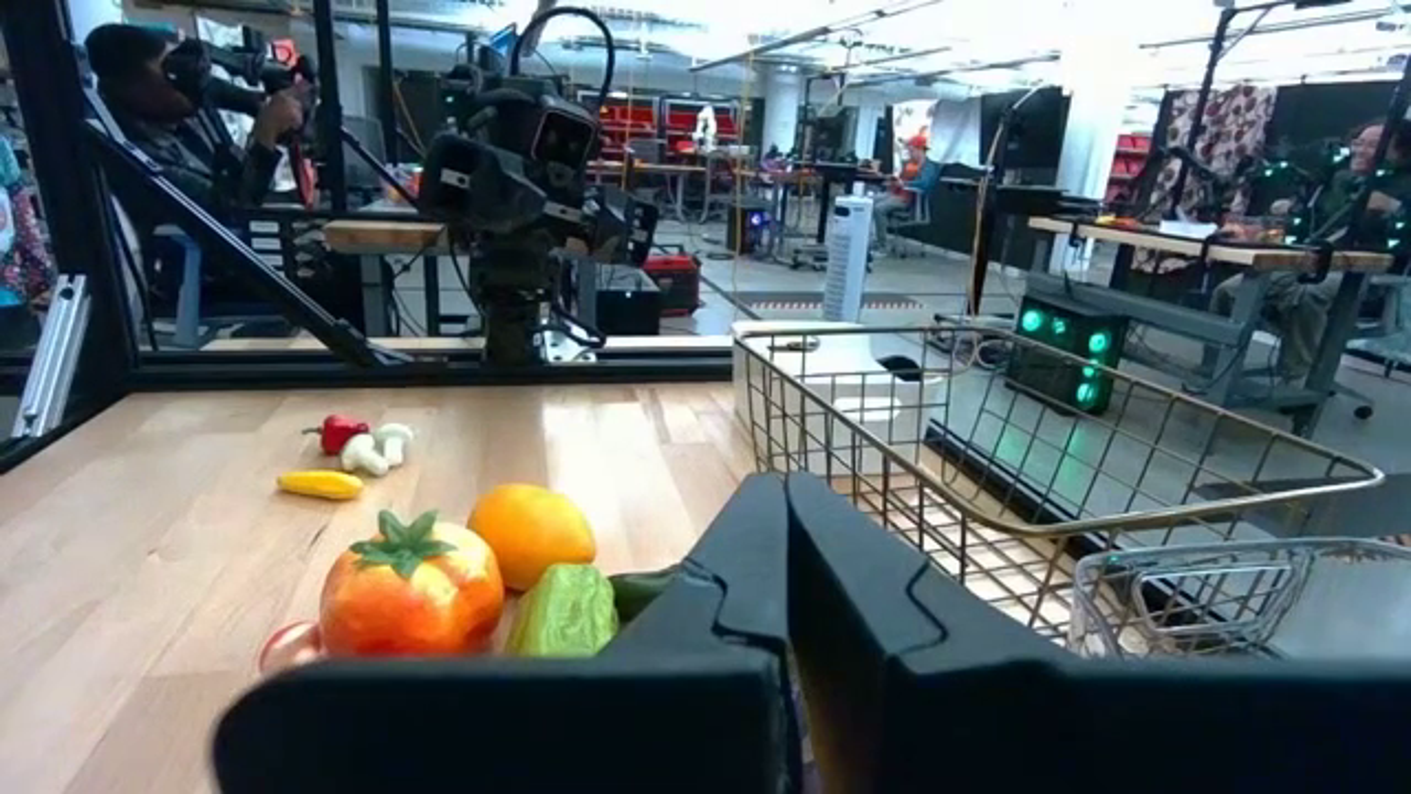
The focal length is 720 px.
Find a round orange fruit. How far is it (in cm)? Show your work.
Location: (413, 585)
Opposite edges: (325, 583), (501, 583)
Span in the image = 501 - 325 = 176 px
Actual span ~ 8.1 cm
Depth = focal length * actual span / span in the image = 720 * 8.1 / 176 = 33.1 cm
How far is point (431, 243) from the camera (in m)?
1.852
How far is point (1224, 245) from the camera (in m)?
2.570
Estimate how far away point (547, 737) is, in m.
0.037
